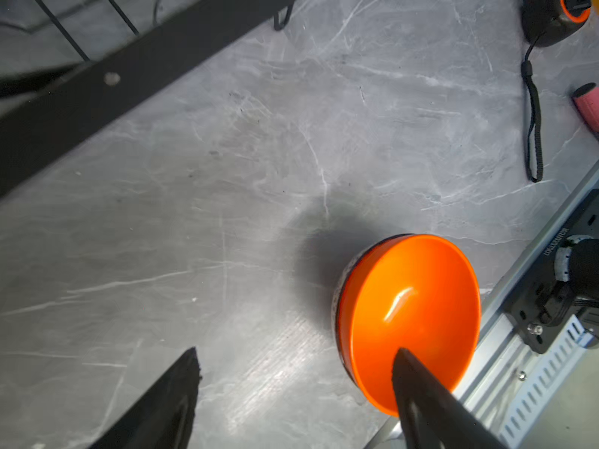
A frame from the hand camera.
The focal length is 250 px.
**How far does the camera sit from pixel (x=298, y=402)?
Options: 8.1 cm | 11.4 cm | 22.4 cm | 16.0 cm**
22.4 cm

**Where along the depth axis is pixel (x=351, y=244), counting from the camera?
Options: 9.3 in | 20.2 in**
9.3 in

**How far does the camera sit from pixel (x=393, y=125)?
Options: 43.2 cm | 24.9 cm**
24.9 cm

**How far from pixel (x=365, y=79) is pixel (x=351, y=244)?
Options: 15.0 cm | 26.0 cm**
15.0 cm

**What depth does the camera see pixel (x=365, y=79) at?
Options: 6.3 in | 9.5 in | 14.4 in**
9.5 in

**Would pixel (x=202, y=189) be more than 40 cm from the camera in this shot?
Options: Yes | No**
No

